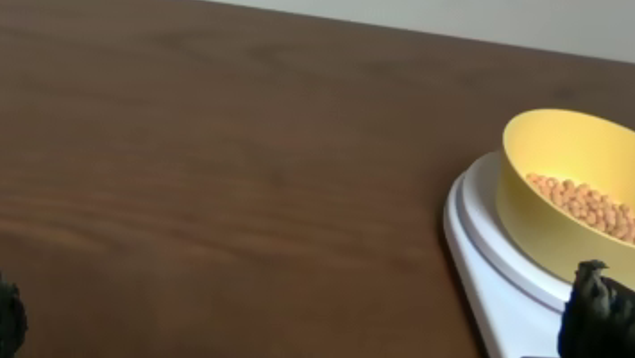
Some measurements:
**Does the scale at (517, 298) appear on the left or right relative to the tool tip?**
right

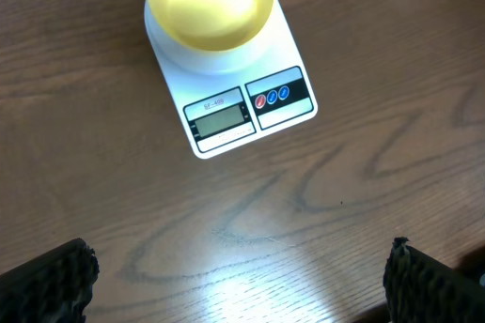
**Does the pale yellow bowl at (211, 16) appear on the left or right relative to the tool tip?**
left

